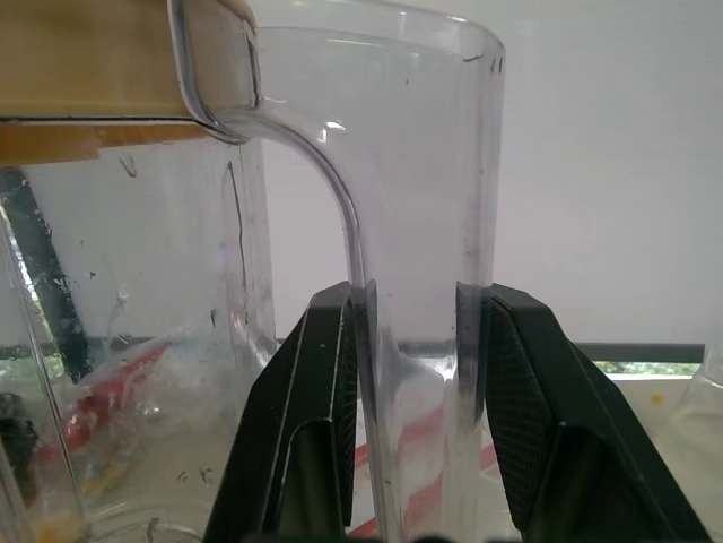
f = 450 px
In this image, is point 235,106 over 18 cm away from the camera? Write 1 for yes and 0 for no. 0
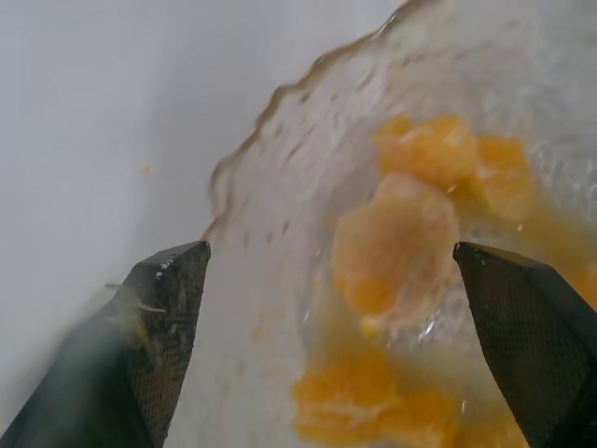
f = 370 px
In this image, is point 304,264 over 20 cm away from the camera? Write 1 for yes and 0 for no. 0
